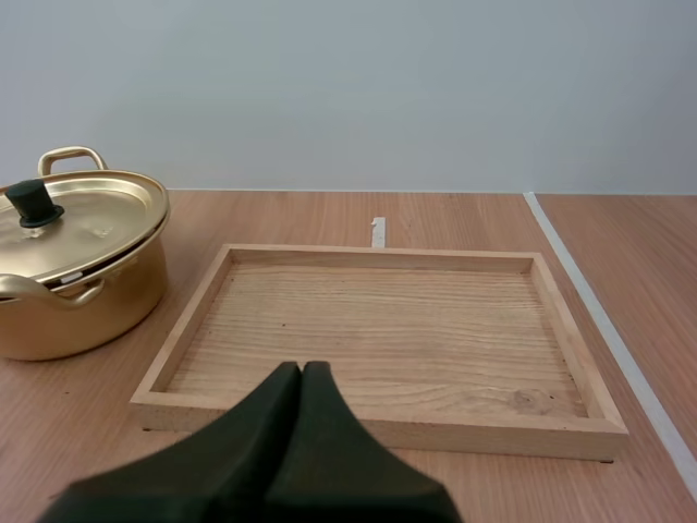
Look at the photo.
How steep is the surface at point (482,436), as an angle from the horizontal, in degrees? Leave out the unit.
86
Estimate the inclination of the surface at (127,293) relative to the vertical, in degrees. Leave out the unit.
14
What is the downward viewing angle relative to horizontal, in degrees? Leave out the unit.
36
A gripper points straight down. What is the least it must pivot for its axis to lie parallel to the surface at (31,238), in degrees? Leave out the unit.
86
